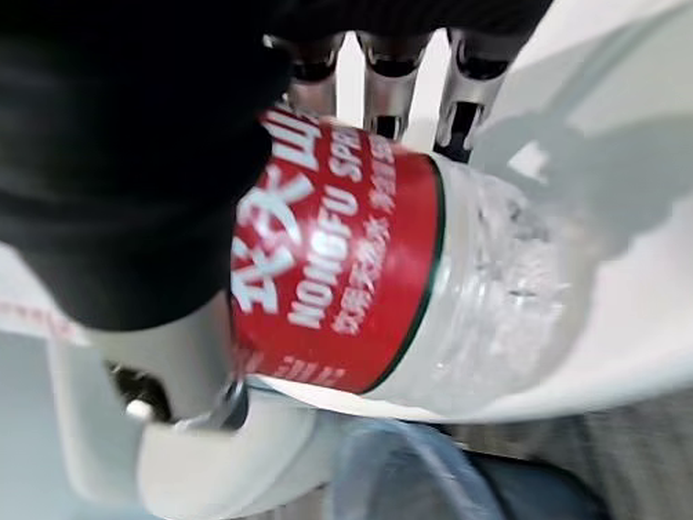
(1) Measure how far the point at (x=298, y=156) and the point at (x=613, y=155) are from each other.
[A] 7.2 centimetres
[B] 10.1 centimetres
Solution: [B]
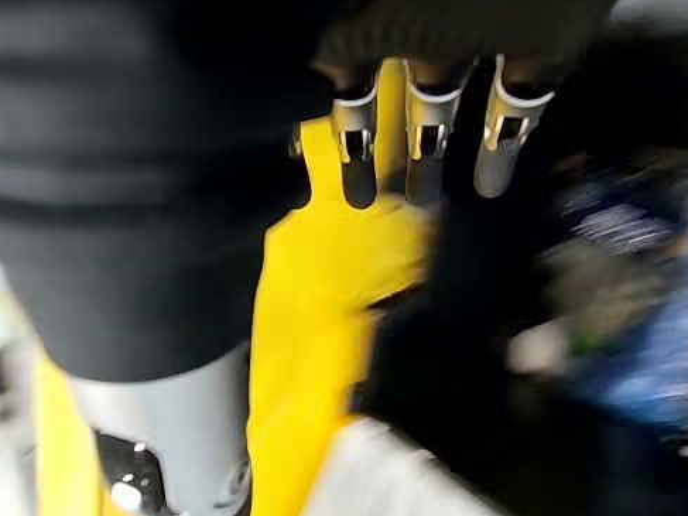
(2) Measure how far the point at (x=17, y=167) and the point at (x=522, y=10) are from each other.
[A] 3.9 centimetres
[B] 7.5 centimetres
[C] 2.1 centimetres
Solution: [B]
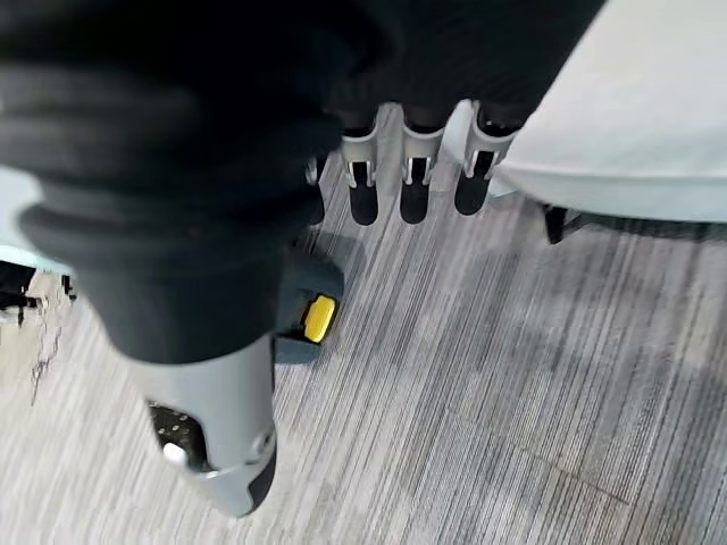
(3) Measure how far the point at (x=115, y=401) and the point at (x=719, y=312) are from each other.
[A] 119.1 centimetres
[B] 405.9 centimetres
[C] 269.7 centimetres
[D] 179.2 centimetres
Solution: [D]
